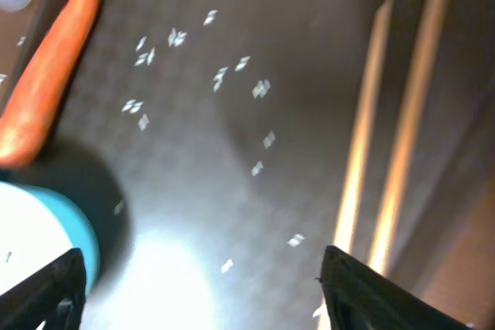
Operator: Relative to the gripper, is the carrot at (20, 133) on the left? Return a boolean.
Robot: true
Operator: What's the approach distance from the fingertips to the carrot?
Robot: 11.1 centimetres
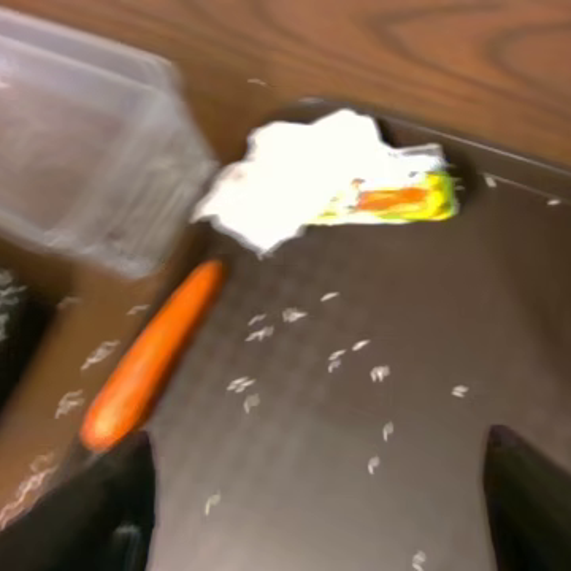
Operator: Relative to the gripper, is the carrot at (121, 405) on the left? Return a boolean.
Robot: true
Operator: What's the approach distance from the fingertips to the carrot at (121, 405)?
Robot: 18.5 centimetres
